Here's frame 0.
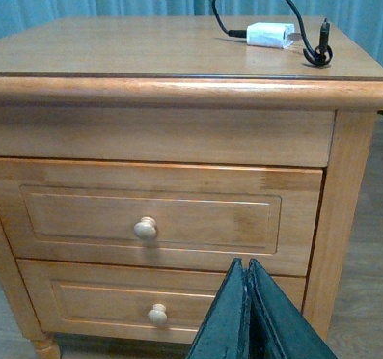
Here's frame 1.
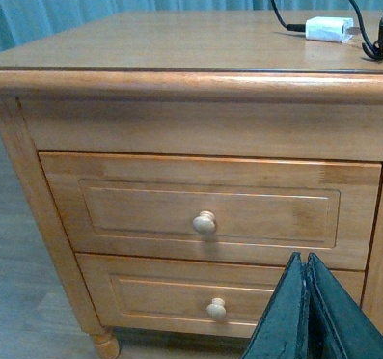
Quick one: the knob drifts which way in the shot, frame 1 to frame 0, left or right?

left

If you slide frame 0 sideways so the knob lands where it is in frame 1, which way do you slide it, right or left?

right

